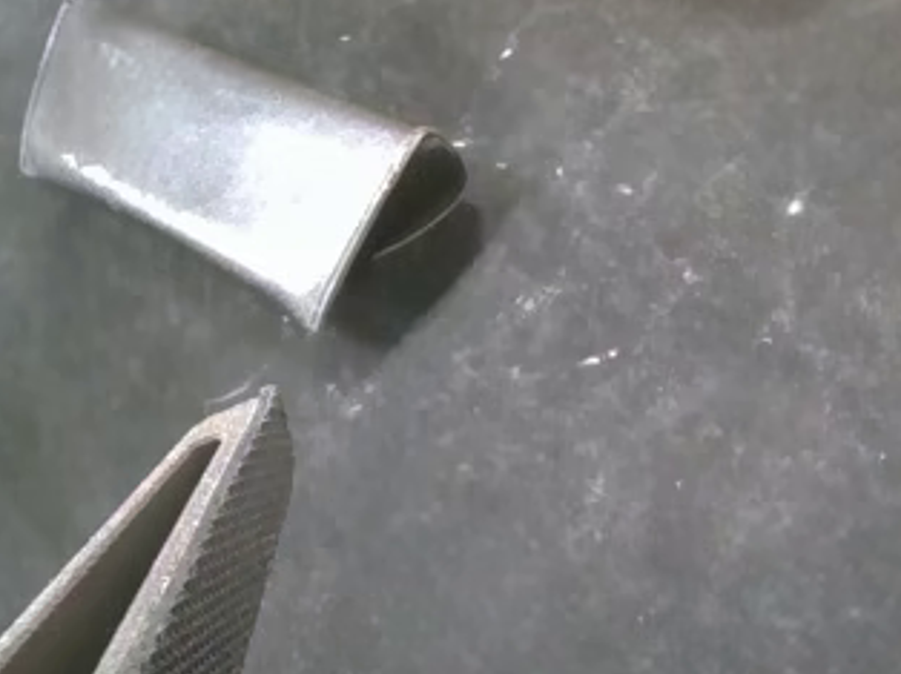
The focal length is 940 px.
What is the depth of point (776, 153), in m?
0.282
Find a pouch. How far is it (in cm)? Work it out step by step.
Location: (236, 162)
Edges: (203, 249), (270, 75)
Apparent size = √((270 − 203)² + (249 − 75)²) = 186 px
Actual size ≈ 6.1 cm
Distance = focal length × actual size ÷ apparent size = 940 × 6.1 ÷ 186 = 30.8 cm
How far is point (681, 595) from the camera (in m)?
0.244
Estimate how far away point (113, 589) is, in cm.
10.3
